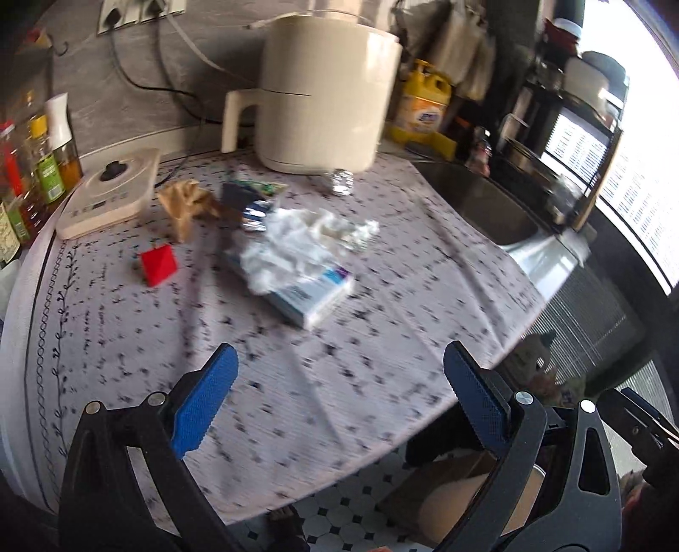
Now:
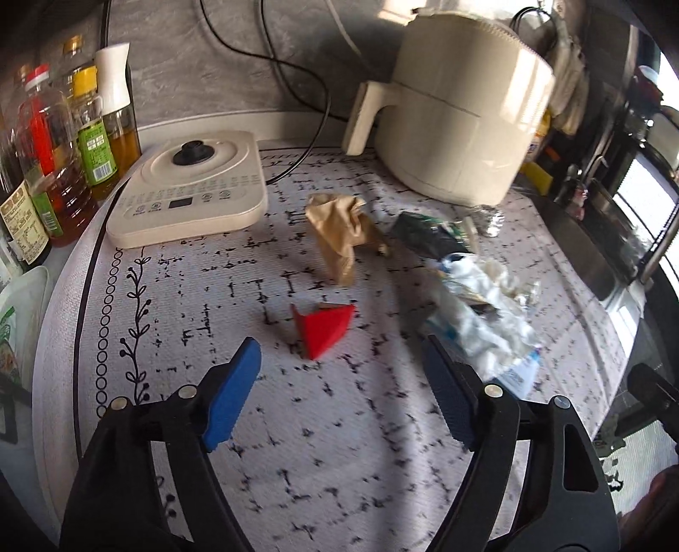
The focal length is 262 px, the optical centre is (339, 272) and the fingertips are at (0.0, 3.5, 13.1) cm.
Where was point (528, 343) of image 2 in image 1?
[318, 263]
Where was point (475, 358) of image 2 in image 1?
[252, 274]
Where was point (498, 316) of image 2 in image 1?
[286, 243]
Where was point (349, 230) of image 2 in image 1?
[184, 201]
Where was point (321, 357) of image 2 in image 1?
[158, 285]
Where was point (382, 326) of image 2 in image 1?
[201, 263]
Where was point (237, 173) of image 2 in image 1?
[136, 179]
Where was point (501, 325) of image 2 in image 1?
[285, 249]
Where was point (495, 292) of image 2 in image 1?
[302, 230]
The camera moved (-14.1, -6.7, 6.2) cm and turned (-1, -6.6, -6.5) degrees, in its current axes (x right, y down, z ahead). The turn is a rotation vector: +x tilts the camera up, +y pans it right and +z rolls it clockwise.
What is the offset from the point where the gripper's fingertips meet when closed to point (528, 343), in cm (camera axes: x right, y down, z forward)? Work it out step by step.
Match in image 1: (318, 263)
Lens distortion: too large to triangulate
Estimated depth ≈ 16.1 cm
Right of the camera ≈ 15.0 cm
Down from the camera ≈ 5.6 cm
Offset = (right, down, depth) - fingertips = (15.0, 5.6, 16.1) - (0.0, 3.5, 13.1) = (15.0, 2.1, 3.0) cm
Between the fingers? no
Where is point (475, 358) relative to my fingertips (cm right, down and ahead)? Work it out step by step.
Match in image 1: (252, 274)
Lens distortion: too large to triangulate
Estimated depth ≈ 15.8 cm
Right of the camera ≈ 9.6 cm
Down from the camera ≈ 6.0 cm
Offset = (right, down, depth) - fingertips = (9.6, 6.0, 15.8) - (0.0, 3.5, 13.1) = (9.6, 2.5, 2.7) cm
Between the fingers? no
